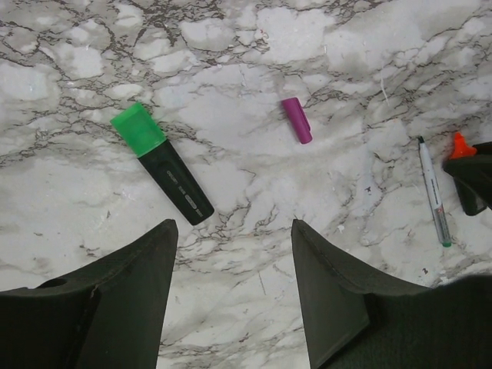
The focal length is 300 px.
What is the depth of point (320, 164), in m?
0.279
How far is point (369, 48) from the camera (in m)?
0.258
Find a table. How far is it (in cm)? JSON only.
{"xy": [254, 46], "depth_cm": 23.7}
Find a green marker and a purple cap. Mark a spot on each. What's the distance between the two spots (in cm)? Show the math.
Green marker: pixel (175, 184), depth ≈ 24.0 cm
Purple cap: pixel (297, 120), depth ≈ 25.2 cm
Offset across the image ≈ 11.2 cm
Depth offset = 25.2 − 24.0 = 1.2 cm
Straight-line distance = √(offset across the image² + depth offset²) = √(11.2² + 1.2²) = 11.3 cm
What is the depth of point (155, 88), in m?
0.230
